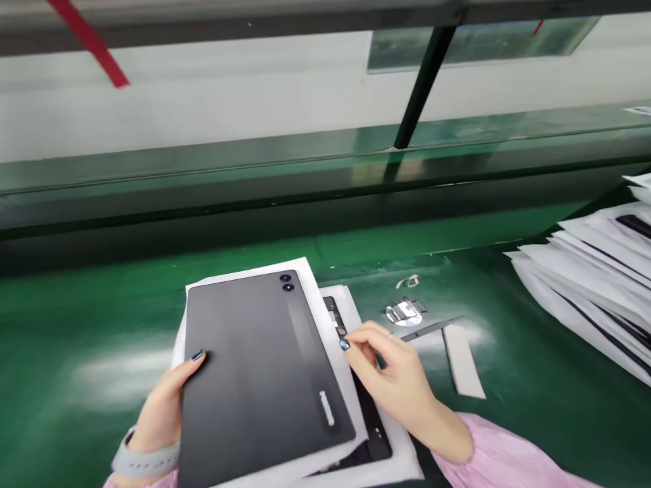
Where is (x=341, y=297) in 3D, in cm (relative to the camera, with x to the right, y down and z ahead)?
(2.6, 12.6, 37.7)

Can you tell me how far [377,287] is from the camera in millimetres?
407

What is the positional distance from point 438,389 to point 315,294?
0.235m

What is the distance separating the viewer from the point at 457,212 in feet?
2.736

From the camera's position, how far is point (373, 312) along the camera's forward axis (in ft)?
1.231

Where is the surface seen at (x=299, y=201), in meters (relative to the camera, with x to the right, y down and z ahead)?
(-0.083, -0.170, 0.625)

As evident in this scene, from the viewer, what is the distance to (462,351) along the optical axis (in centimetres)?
33.4

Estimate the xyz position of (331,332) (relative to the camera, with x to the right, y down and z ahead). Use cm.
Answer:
(0.5, 14.7, 26.6)

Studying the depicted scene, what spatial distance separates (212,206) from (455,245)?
2.090ft

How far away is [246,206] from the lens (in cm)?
59.3

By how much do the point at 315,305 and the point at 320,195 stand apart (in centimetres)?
45.9

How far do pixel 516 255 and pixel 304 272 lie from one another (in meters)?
0.423

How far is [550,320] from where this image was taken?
0.399 metres

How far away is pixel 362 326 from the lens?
0.836 feet

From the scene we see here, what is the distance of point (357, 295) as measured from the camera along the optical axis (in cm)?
39.4

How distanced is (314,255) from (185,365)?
31.3 cm

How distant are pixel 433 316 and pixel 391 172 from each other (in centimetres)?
89.2

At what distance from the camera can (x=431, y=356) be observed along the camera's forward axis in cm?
33.6
